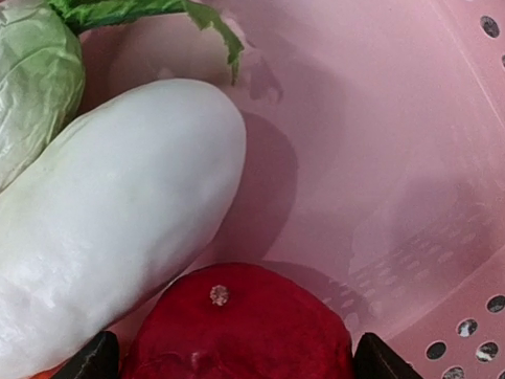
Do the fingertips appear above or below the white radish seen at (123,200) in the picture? below
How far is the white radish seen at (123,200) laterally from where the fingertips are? 1.0 in left
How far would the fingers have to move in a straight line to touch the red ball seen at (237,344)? 0.7 in
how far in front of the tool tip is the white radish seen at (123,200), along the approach 0.3 in
